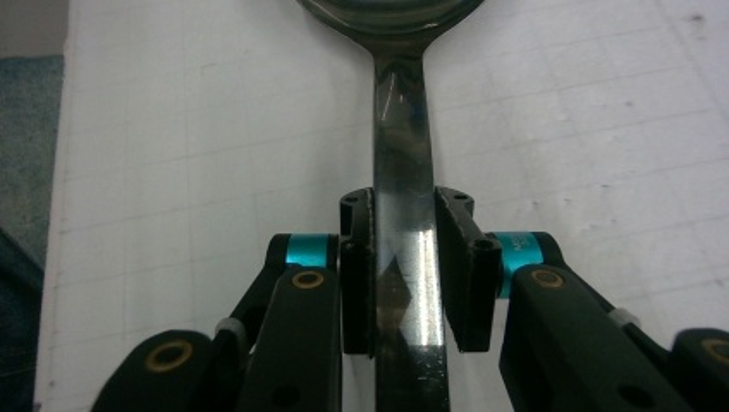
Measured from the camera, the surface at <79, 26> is 16 cm away.
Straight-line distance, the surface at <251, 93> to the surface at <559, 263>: 12 cm.
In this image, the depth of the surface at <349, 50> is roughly 15 cm.
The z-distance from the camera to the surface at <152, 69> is 15 cm.
